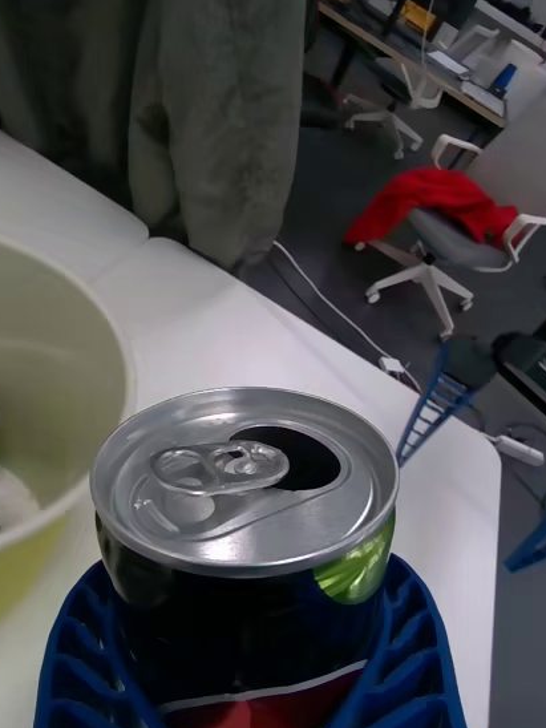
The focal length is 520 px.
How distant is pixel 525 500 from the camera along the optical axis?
1.978 metres

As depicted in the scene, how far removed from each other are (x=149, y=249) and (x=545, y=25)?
427.2cm

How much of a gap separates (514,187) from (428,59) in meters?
1.070

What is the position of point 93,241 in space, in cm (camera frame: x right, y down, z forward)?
(-24.1, -16.5, 69.9)

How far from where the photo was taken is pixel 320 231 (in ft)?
8.793

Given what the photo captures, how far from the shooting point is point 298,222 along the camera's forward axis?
104.50 inches

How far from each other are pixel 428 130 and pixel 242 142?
13.780 feet

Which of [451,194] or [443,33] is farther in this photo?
[443,33]

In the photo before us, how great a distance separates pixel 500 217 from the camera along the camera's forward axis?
2.201 meters

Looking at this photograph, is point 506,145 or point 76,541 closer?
point 76,541

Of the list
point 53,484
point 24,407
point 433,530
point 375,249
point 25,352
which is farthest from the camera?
point 375,249

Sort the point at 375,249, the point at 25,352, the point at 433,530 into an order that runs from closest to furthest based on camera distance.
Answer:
the point at 25,352 < the point at 433,530 < the point at 375,249

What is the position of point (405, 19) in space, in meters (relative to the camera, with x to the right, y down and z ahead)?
(0.781, -2.029, 3.162)

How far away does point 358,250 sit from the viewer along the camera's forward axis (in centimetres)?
271.2

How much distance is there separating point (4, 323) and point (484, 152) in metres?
2.436

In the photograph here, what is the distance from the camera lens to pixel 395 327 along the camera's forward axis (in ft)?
7.884

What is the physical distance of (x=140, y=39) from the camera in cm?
60.2

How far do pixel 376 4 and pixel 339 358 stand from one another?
2.972m

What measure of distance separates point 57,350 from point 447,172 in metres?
2.322

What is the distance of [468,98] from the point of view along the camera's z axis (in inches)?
104.99

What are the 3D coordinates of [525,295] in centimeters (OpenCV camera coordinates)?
(149.5, -40.3, 315.2)

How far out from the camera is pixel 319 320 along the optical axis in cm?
221.1

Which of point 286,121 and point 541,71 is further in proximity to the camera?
point 541,71
